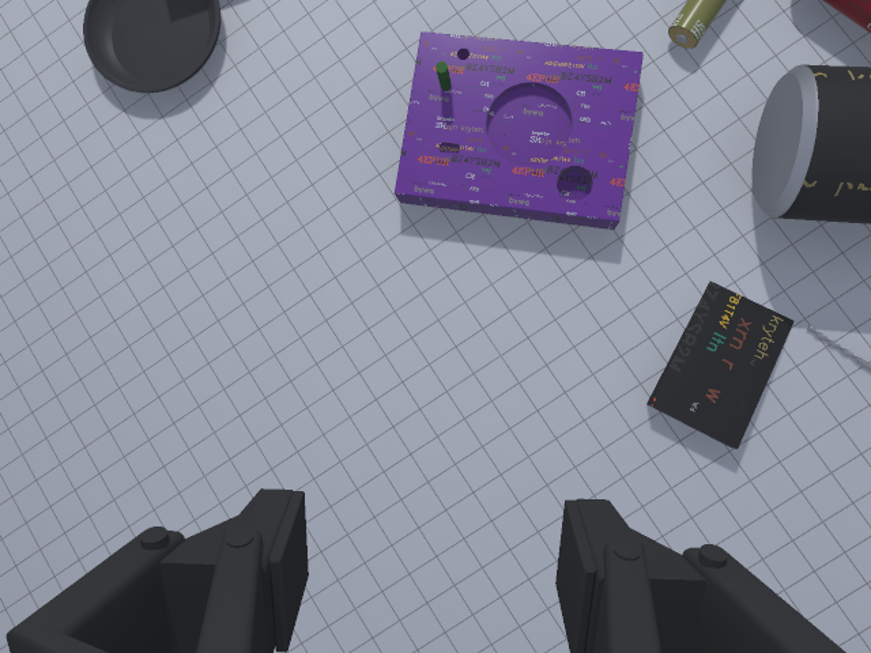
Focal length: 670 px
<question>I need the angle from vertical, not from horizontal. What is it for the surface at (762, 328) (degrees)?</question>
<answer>81</answer>
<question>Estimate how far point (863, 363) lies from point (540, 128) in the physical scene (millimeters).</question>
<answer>214</answer>
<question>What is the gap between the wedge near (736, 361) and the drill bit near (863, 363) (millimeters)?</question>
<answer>7</answer>
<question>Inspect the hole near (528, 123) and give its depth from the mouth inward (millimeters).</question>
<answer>6</answer>
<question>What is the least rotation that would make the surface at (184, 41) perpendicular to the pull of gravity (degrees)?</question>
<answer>0</answer>
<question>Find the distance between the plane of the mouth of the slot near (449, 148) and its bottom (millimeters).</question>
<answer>4</answer>
